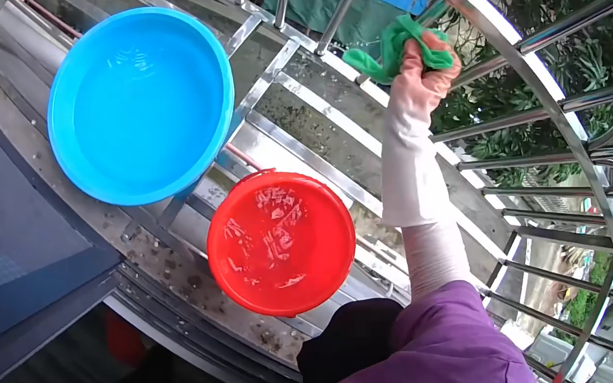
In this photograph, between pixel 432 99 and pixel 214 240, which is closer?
pixel 432 99

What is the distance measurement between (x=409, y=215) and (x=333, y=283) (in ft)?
0.50

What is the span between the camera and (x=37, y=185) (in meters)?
0.42

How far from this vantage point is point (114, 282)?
48.1cm

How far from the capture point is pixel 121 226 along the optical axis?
0.51 m

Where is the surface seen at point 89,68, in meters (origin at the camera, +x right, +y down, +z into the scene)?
(-0.368, -0.206, 0.395)

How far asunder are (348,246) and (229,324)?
12.06 inches

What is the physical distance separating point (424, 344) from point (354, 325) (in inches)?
5.16

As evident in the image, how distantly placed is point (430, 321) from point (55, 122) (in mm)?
600

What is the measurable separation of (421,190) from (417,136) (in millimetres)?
59

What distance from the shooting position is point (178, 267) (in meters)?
0.54

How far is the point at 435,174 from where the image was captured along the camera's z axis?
1.080 ft

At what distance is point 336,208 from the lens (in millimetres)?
433

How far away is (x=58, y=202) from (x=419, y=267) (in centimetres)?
62.5

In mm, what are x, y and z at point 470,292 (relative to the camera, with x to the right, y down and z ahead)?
(177, 110, 281)

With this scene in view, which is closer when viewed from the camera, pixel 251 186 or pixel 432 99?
pixel 432 99

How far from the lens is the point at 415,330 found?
0.25m

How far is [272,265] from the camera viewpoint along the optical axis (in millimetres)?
484

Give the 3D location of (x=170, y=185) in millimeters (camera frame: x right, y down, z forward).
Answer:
(-207, -6, 435)

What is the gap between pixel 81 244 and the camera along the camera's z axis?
1.368ft
